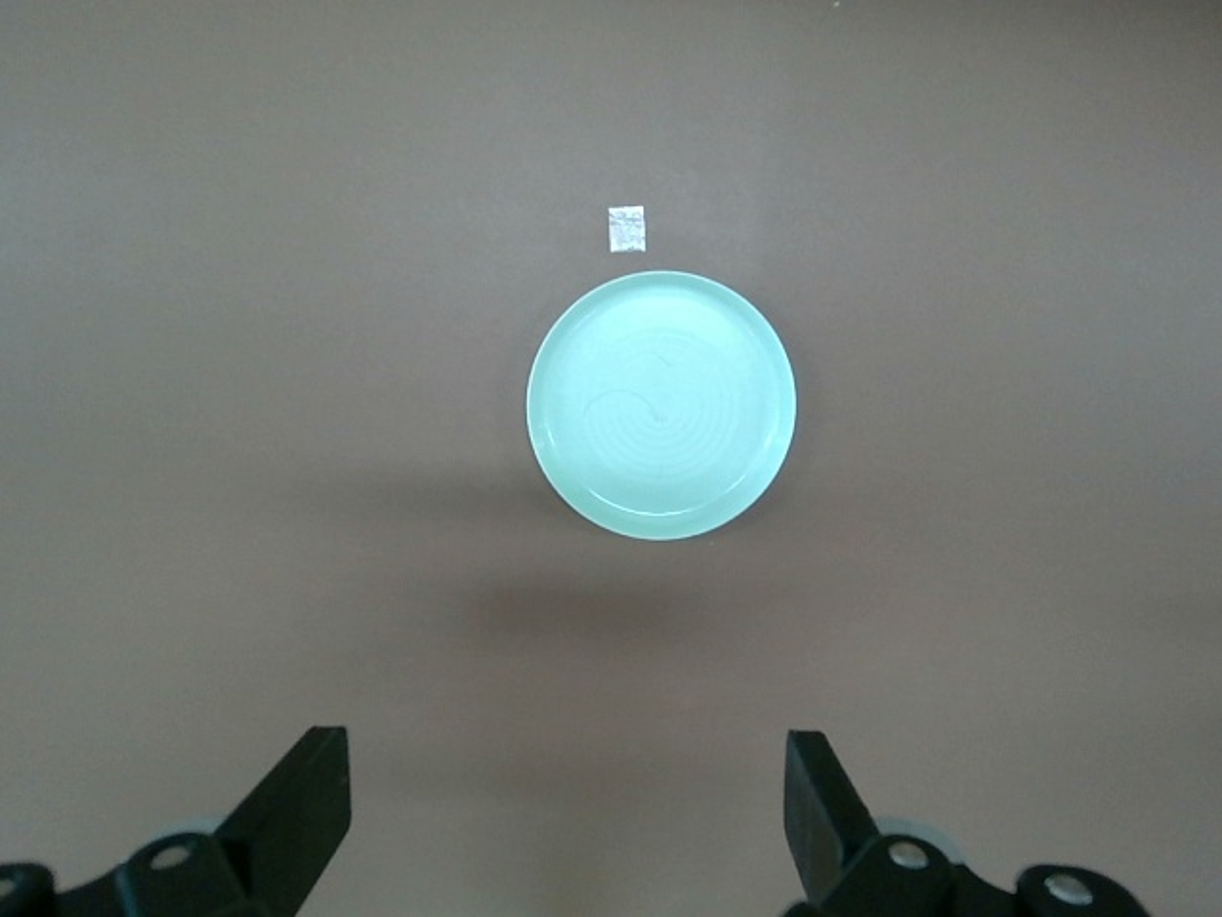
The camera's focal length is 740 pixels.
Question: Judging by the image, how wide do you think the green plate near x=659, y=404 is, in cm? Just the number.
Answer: 18.5

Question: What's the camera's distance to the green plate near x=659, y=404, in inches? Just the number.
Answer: 20.2

